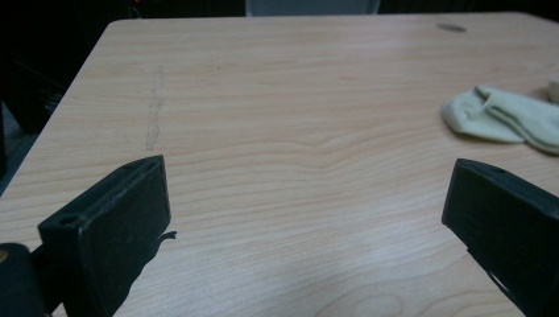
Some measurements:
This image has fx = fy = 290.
pixel (355, 295) camera range (mm) = 133
which nearer pixel (129, 177) vs pixel (265, 93) = pixel (129, 177)
camera range gap pixel (365, 83) over pixel (422, 255) (mm) = 158
pixel (360, 301) z-depth (mm) = 131
